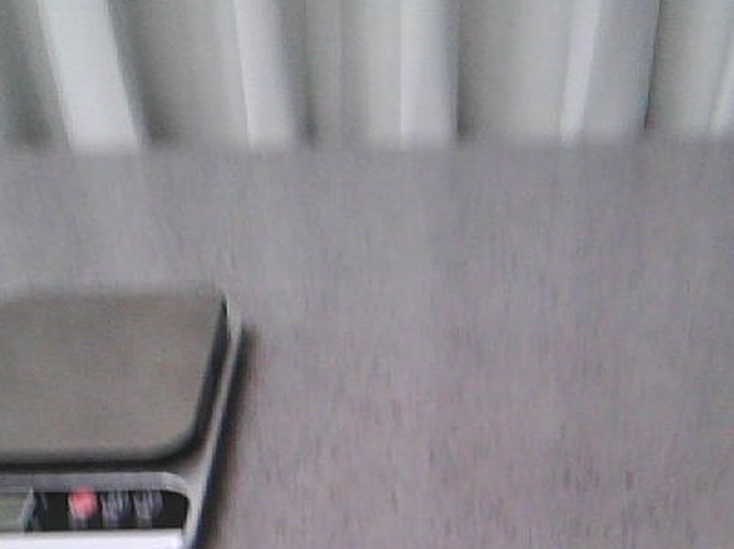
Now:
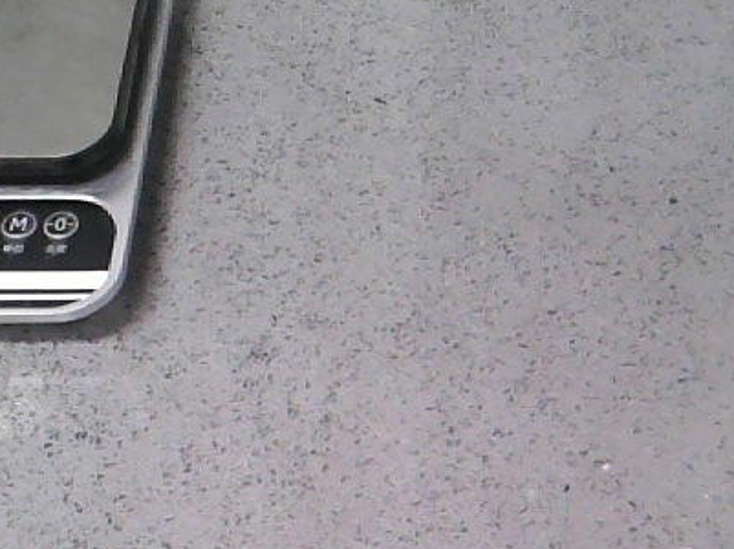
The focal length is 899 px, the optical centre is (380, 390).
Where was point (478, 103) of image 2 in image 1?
[471, 408]
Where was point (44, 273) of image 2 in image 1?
[133, 534]
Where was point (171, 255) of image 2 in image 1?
[229, 524]
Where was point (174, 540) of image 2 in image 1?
out of view
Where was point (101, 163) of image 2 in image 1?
[181, 451]
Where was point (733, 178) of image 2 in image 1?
[674, 463]
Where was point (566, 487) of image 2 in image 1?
out of view
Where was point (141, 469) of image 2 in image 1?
out of view
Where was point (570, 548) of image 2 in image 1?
out of view
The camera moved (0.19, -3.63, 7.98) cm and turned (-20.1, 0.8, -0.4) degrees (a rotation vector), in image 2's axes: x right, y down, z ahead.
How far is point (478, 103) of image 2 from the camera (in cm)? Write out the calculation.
Match in image 1: (471, 408)
Lens distortion: small
Corrected for the turn = (471, 408) rotated by (20.1, -0.8, 0.4) degrees = (464, 82)
Parallax in y = 82 − 103 = -21 px
Pixels from centre = 82 − 390 = -308 px
Depth = (focal length × move down − pixels from centre × move ahead) ÷ parallax = (899 × (-3.63) − (-308) × 7.98) ÷ (-21) = (-3263.37 − (-2457.84)) ÷ (-21) = -805.53 ÷ (-21) = 38.4 cm
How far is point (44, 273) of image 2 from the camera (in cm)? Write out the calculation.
Match in image 1: (133, 534)
Lens distortion: small
Corrected for the turn = (133, 534) rotated by (20.1, -0.8, 0.4) degrees = (118, 213)
Parallax in x = 118 − 44 = 74 px
Pixels from centre = 118 − 380 = -262 px
Depth = (focal length × move right − pixels from centre × move ahead) ÷ parallax = (899 × 0.19 − (-262) × 7.98) ÷ 74 = (170.81 − (-2090.76)) ÷ 74 = 2261.57 ÷ 74 = 30.6 cm
